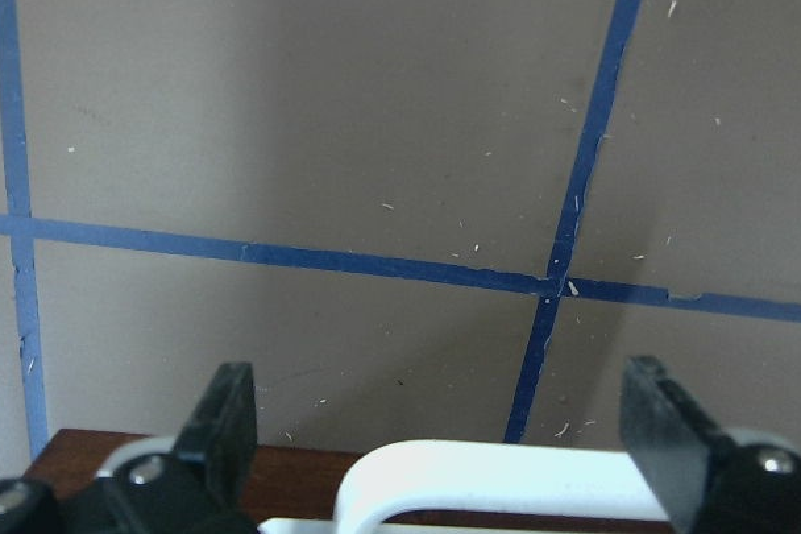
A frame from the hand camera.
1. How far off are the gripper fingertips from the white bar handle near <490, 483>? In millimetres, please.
44 mm
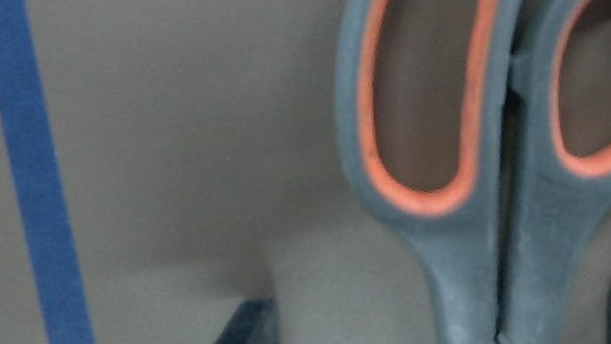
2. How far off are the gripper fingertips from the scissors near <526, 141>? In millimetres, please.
58 mm
